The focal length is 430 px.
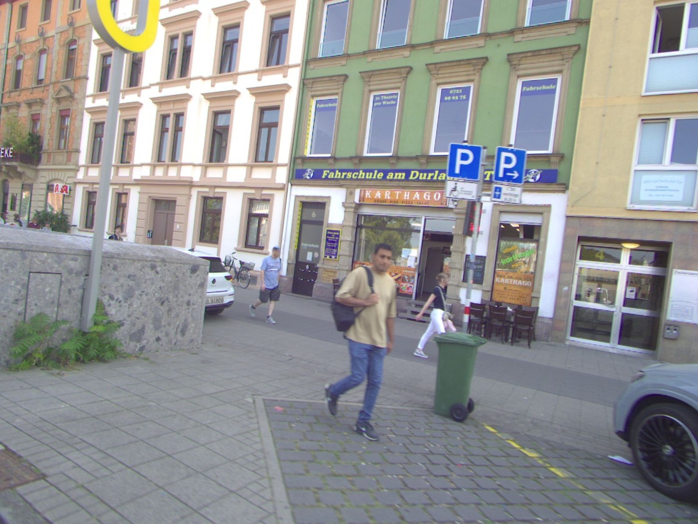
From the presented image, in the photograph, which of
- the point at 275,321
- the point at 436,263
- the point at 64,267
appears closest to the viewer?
the point at 64,267

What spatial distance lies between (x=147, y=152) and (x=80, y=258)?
668 inches

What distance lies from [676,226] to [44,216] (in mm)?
25973

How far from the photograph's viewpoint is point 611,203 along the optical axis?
36.1ft

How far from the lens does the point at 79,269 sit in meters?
4.77

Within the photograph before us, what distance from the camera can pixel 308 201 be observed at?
15679 mm

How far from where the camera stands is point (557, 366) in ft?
28.0

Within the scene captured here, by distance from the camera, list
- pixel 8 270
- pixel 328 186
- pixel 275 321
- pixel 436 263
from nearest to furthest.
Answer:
1. pixel 8 270
2. pixel 275 321
3. pixel 328 186
4. pixel 436 263

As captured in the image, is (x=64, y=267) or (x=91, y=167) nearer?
(x=64, y=267)

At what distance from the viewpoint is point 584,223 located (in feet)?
37.2

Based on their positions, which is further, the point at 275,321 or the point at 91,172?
the point at 91,172

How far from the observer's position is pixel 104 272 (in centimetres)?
500

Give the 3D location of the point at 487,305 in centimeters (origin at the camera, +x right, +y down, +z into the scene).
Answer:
(389, 119, 1220)

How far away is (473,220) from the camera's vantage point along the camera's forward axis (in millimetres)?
11802

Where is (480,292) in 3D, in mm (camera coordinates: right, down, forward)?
(3762, 861, 12465)

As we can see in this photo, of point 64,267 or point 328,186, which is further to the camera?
point 328,186

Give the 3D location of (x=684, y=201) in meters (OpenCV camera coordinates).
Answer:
(8.00, -1.37, 10.53)

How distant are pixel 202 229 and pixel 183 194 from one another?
5.59 feet

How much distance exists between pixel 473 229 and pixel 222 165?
35.2 ft

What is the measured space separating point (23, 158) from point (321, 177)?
19659 millimetres

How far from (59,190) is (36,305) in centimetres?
2177

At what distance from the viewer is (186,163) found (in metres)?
18.4

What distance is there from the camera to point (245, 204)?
55.8 ft
